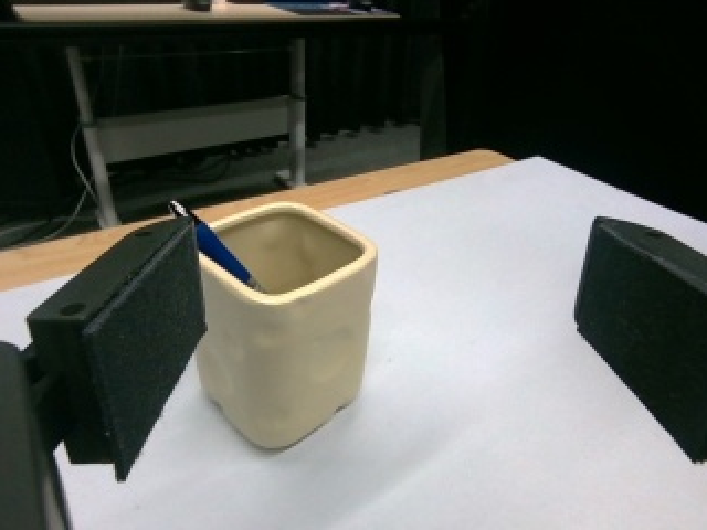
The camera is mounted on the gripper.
Now determine: pixel (690, 277) or the blue pen, which is farther from the camera? Write "not visible" for anything that's not in the picture. Answer: The blue pen.
